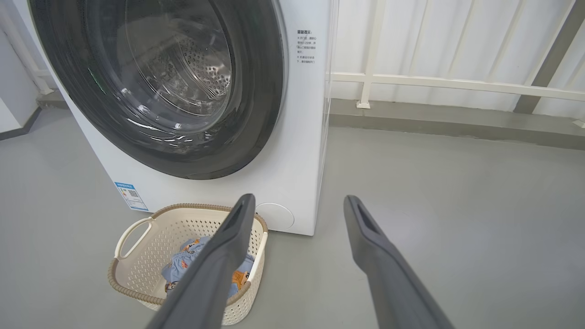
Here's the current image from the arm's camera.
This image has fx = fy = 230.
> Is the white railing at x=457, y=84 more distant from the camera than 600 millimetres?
Yes
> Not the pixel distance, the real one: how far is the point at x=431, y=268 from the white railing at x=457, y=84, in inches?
35.3
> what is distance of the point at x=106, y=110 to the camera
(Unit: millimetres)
450
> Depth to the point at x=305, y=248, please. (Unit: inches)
23.0
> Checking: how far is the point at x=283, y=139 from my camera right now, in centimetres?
43.5
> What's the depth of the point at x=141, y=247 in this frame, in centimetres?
47.6
